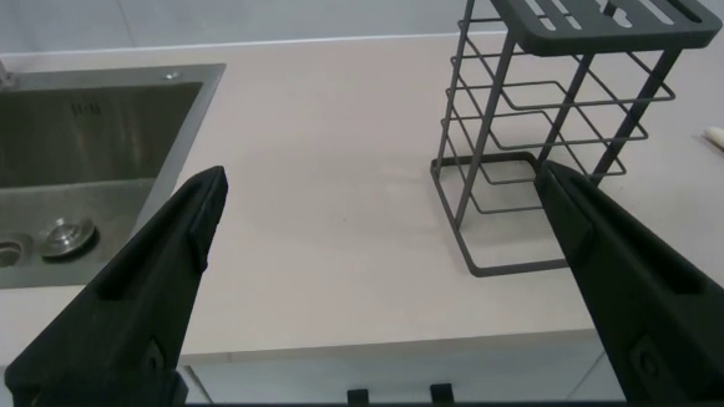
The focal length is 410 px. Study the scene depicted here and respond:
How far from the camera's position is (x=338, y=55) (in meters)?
0.649

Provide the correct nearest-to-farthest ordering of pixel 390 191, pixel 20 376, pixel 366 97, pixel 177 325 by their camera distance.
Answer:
1. pixel 20 376
2. pixel 177 325
3. pixel 390 191
4. pixel 366 97

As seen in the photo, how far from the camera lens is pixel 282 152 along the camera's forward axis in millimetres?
460

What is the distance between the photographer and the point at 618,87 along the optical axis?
55.8 centimetres

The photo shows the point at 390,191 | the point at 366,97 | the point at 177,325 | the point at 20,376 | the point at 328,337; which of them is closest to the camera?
the point at 20,376

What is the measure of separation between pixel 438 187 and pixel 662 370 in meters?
0.337

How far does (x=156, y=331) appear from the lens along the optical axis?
79mm

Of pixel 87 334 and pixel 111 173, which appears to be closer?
pixel 87 334

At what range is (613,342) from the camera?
92mm

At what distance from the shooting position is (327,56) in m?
0.645

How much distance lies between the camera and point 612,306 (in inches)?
3.61

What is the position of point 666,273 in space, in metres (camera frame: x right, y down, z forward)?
(0.062, 0.014, 0.083)

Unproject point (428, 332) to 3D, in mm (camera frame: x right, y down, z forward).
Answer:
(48, 96, 299)

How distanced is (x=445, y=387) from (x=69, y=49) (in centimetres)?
79.6

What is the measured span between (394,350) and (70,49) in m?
0.757

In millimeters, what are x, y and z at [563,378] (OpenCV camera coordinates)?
(192, 168, 384)

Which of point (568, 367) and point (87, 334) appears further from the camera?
point (568, 367)

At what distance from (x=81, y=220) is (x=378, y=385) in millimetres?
521

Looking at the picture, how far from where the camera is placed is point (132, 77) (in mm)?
598

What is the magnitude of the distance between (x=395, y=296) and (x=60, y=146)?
0.617 m

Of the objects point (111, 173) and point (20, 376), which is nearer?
point (20, 376)

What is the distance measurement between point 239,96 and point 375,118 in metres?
0.197

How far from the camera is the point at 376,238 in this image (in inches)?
14.36
